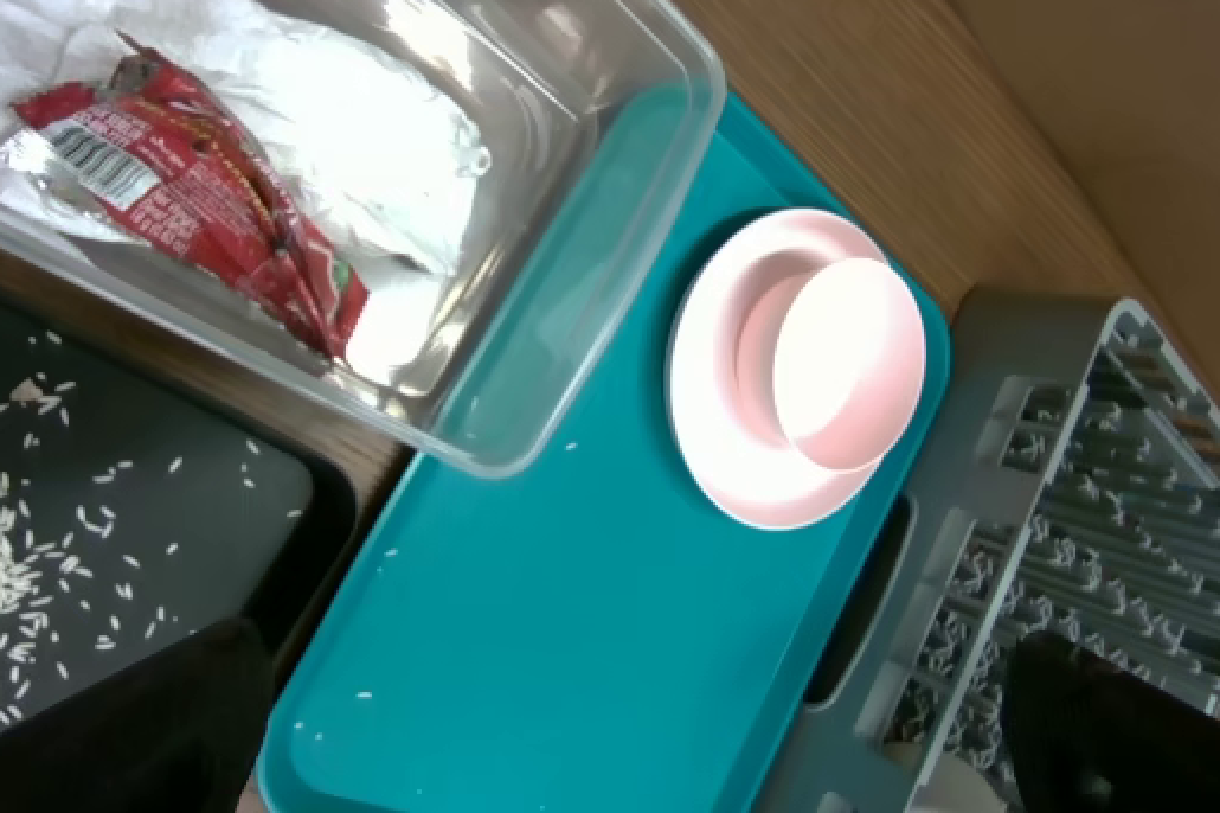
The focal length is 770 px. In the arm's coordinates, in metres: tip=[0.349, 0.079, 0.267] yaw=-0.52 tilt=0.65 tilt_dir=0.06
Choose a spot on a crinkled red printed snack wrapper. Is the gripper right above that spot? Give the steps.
Crinkled red printed snack wrapper: pixel (159, 152)
Going straight down, the gripper lands at: (292, 398)
Offset right in the image ≈ -0.045 m
Offset up in the image ≈ 0.088 m
Image right, in the arm's axes = (cos(yaw), sin(yaw)) = (cos(-0.52), sin(-0.52)) = (0.868, -0.497)
Image up, in the arm's axes = (-sin(yaw), cos(yaw)) = (0.497, 0.868)
Move = offset right × image right + offset up × image up = -0.045 × (0.868, -0.497) + 0.088 × (0.497, 0.868) = (0.005, 0.099) m
Target = tip + move = (0.349, 0.079) + (0.005, 0.099) = (0.354, 0.178) m
Length of the move = √(0.005² + 0.099²) = 0.099 m
Lined up (within 0.02 m)? 0.099 ≥ 0.02, so no
